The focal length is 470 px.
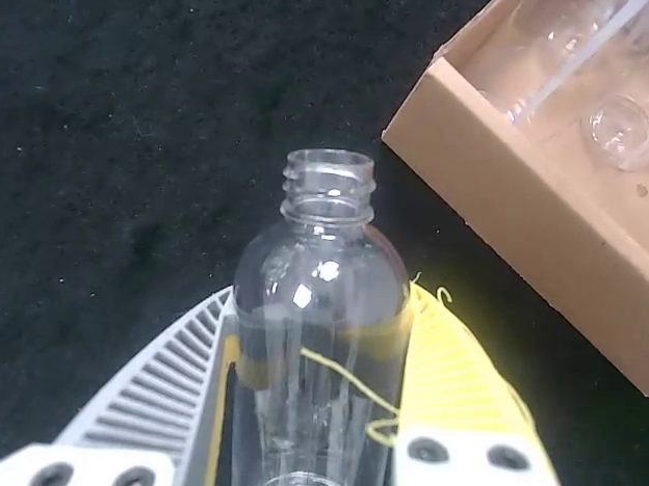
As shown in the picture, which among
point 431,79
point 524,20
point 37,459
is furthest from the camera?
point 524,20

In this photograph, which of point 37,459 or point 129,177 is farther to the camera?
point 129,177

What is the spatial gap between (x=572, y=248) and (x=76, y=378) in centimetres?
18.9

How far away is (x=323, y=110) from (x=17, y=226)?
0.436 feet

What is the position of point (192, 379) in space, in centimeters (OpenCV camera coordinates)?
(-2.7, 2.8, 9.7)

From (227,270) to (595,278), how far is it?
0.465 feet

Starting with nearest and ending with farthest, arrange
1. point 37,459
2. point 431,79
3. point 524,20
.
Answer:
point 37,459
point 431,79
point 524,20

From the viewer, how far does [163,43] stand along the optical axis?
0.208 meters

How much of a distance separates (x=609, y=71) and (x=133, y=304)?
0.835 ft

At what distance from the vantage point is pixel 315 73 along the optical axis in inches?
8.50

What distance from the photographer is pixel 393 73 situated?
0.738 ft

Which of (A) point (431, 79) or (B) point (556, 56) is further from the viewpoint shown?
(B) point (556, 56)

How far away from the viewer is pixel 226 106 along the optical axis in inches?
8.04

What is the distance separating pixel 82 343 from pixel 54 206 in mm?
54

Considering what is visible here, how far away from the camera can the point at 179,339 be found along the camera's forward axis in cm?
10.6

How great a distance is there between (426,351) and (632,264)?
0.101 metres

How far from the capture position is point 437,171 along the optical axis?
204 mm

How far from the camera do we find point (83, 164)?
0.190 metres

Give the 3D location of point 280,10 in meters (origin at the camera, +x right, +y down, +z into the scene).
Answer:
(-0.021, -0.109, 0.221)

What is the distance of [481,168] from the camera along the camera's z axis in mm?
180

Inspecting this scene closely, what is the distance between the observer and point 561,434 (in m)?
0.198

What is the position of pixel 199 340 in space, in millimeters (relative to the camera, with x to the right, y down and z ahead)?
(-28, 22, 107)
